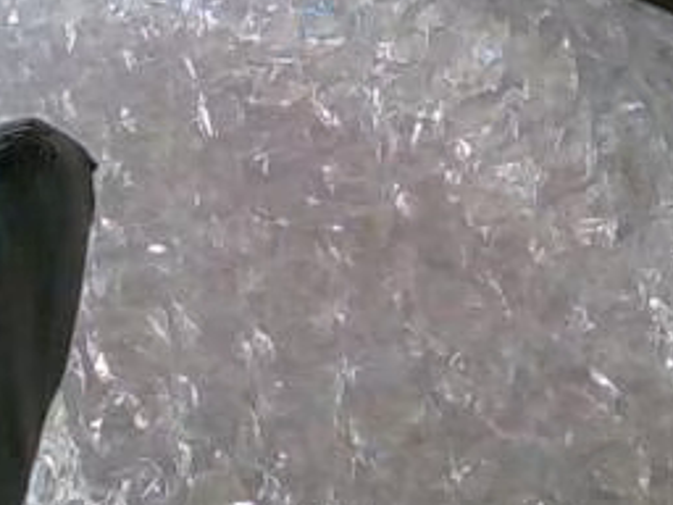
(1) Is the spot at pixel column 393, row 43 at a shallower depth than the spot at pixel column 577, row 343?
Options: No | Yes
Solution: No
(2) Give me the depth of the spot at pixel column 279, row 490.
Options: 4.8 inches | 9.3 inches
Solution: 4.8 inches
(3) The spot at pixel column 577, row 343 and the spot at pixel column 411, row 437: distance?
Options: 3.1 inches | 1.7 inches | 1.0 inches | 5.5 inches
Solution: 1.0 inches
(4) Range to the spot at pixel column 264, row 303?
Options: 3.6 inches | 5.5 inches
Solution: 5.5 inches
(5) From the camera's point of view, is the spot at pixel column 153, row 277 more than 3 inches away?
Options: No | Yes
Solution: Yes
